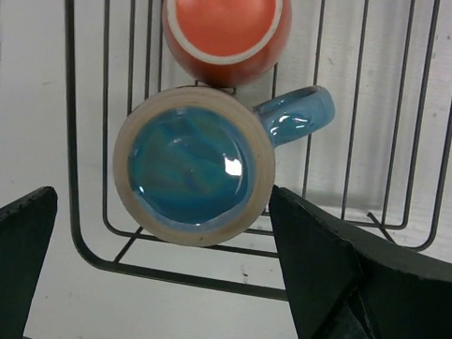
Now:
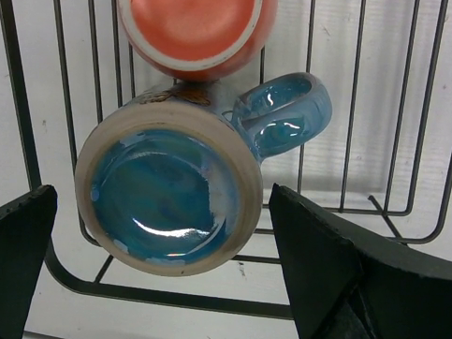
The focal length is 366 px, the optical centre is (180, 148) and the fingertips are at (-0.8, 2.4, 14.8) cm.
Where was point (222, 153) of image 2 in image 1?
[242, 131]
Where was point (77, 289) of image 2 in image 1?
[99, 266]
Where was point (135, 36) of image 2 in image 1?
[176, 33]
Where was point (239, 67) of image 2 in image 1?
[255, 77]
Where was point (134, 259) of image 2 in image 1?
[160, 224]
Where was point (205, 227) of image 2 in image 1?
[223, 198]
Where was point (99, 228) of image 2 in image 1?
[132, 196]
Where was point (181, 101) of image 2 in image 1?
[210, 87]
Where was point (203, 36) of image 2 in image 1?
[231, 37]
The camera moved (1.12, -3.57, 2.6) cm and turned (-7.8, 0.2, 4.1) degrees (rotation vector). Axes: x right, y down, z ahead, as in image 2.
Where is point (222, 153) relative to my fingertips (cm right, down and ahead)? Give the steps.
In image 1: (242, 131)
Lens distortion: small
Without the rotation = (242, 131) rotated by (7.8, -0.2, -4.1) degrees = (239, 76)
Parallax in y = 76 − 153 = -77 px
Pixels from centre = 76 − 148 = -72 px
Depth = (focal length × move down − pixels from centre × move ahead) ÷ parallax = (366 × (-3.57) − (-72) × 2.6) ÷ (-77) = (-1306.62 − (-187.2)) ÷ (-77) = -1119.42 ÷ (-77) = 14.5 cm
Right of the camera = (x − centre x) × depth ÷ focal length = (222 − 180) × 14.5 ÷ 366 = 1.7 cm
Down from the camera = (y − centre y) × depth ÷ focal length = (153 − 148) × 14.5 ÷ 366 = 0.2 cm
Offset = (right, down, depth) − fingertips = (1.7, 0.2, 14.5) − (-0.8, 2.4, 14.8) = (2.5, -2.2, -0.3) cm
Between the fingers? maybe
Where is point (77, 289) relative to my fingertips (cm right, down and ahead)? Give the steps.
In image 1: (99, 266)
Lens distortion: small
Without the rotation = (99, 266) rotated by (7.8, -0.2, -4.1) degrees = (107, 218)
Parallax in y = 218 − 289 = -71 px
Pixels from centre = 218 − 148 = 70 px
Depth = (focal length × move down − pixels from centre × move ahead) ÷ parallax = (366 × (-3.57) − 70 × 2.6) ÷ (-71) = (-1306.62 − 182) ÷ (-71) = -1488.62 ÷ (-71) = 21.0 cm
Right of the camera = (x − centre x) × depth ÷ focal length = (77 − 180) × 21.0 ÷ 366 = -5.9 cm
Down from the camera = (y − centre y) × depth ÷ focal length = (289 − 148) × 21.0 ÷ 366 = 8.1 cm
Offset = (right, down, depth) − fingertips = (-5.9, 8.1, 21.0) − (-0.8, 2.4, 14.8) = (-5.1, 5.7, 6.2) cm
Between the fingers? no
